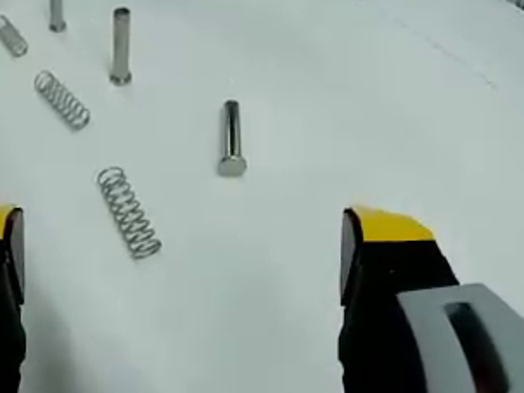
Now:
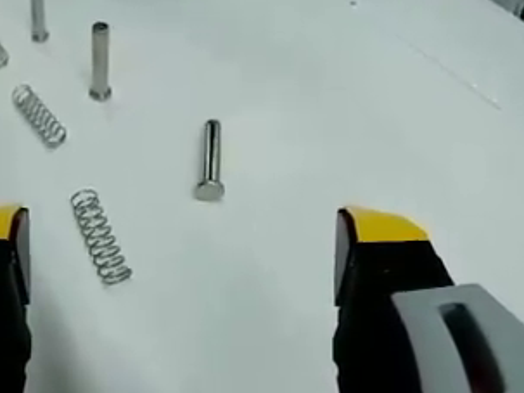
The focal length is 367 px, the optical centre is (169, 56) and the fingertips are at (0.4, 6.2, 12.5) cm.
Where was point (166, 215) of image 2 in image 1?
[192, 190]
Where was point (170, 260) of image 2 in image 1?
[194, 236]
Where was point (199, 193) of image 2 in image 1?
[222, 168]
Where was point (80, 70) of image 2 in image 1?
[99, 57]
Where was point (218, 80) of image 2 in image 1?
[233, 64]
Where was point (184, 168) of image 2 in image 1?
[206, 146]
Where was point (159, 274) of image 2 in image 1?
[184, 250]
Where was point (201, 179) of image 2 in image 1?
[223, 155]
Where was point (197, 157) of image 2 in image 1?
[218, 135]
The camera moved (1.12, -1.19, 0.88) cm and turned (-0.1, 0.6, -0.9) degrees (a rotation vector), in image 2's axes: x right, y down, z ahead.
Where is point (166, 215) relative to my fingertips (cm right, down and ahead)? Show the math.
Match in image 1: (192, 190)
Lens distortion: too large to triangulate
Estimated depth ≈ 19.4 cm
Right of the camera ≈ -0.2 cm
Down from the camera ≈ 9.0 cm
From the fingertips = (right, down, depth) − fingertips = (-0.2, 9.0, 19.4) − (0.4, 6.2, 12.5) = (-0.6, 2.8, 6.9) cm
Would the fingertips close on that exact spot? no
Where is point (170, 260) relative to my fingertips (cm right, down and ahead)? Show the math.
Match in image 1: (194, 236)
Lens distortion: too large to triangulate
Estimated depth ≈ 17.0 cm
Right of the camera ≈ 0.0 cm
Down from the camera ≈ 10.6 cm
From the fingertips = (right, down, depth) − fingertips = (0.0, 10.6, 17.0) − (0.4, 6.2, 12.5) = (-0.4, 4.4, 4.5) cm
Would the fingertips close on that exact spot? no
